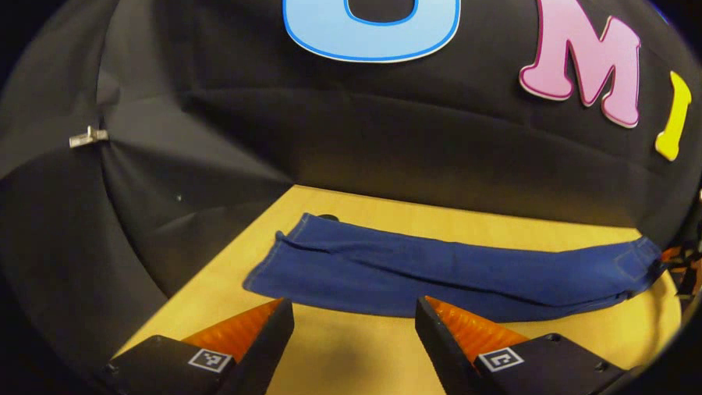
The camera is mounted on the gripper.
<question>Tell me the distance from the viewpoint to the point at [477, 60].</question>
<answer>11.7 inches</answer>
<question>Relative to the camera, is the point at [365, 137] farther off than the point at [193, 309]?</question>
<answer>yes</answer>
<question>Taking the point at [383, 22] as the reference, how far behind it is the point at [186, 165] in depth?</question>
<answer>8.5 inches</answer>
